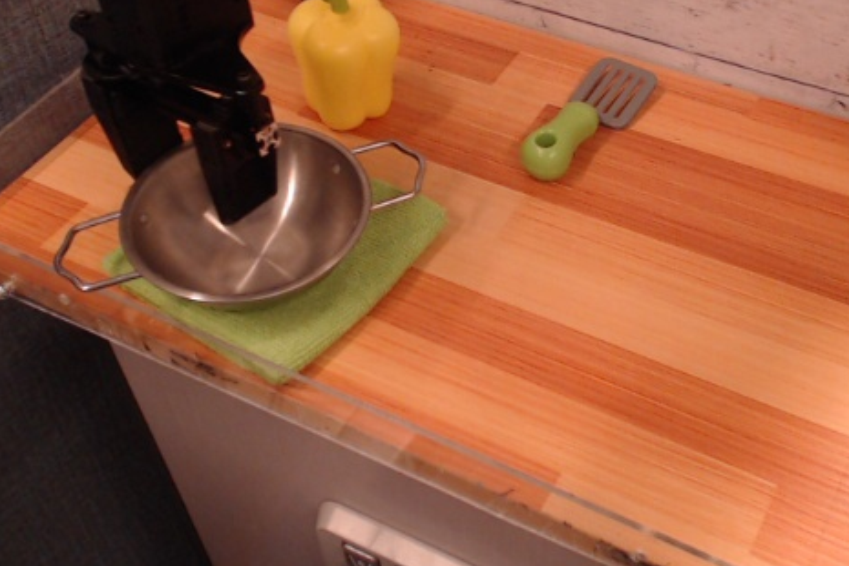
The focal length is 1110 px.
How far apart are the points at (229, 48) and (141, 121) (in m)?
0.07
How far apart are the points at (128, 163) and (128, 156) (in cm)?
0.3
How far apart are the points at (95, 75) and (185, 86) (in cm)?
3.8
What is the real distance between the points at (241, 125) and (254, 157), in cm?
2.9
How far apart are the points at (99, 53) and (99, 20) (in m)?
0.01
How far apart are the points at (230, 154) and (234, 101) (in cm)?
2.0
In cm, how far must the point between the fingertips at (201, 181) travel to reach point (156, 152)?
2.8
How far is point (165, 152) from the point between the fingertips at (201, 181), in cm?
2.8
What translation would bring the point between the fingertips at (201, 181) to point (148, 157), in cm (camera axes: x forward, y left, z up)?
0.8, 2.5, 1.0
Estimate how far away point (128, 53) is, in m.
0.41
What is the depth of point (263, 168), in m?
0.44
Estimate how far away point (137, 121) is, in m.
0.46
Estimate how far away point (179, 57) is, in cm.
40.9
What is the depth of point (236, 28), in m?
0.43
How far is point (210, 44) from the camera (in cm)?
41.7
